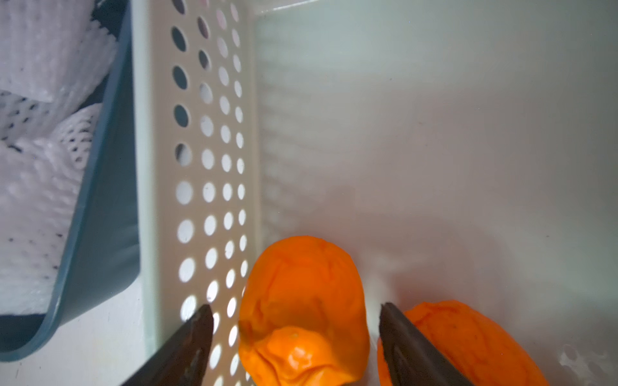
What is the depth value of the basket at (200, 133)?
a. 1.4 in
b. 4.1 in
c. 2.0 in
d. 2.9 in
b
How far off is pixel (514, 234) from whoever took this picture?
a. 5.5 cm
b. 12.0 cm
b
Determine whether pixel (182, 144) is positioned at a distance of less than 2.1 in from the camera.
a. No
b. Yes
a
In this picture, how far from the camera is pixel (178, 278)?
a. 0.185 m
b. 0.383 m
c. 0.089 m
c
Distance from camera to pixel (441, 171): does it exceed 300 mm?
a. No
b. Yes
a
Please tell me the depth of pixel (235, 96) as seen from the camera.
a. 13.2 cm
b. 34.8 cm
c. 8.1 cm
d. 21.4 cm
a
